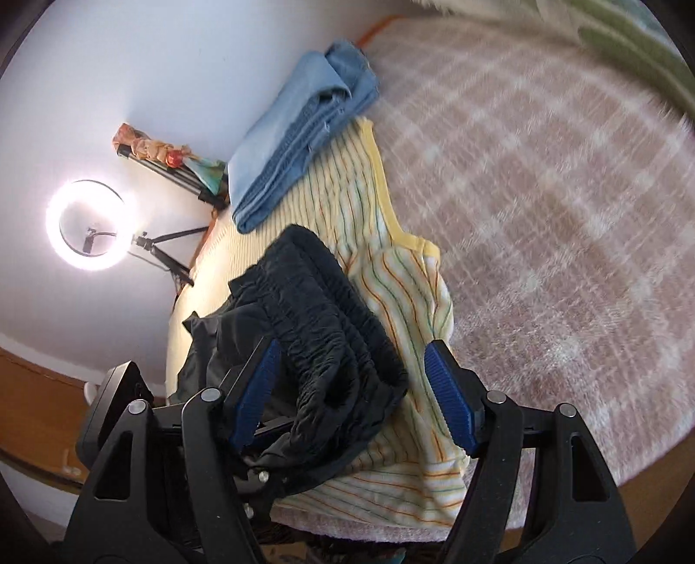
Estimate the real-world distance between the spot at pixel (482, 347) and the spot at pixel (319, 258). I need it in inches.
4.8 inches
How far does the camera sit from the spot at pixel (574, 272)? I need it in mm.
94 millimeters
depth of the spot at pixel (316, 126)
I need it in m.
0.255 meters
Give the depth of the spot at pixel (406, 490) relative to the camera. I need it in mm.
115 millimeters
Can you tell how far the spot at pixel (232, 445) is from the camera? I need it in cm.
6.0 centimeters
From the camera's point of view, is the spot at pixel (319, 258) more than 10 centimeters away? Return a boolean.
true
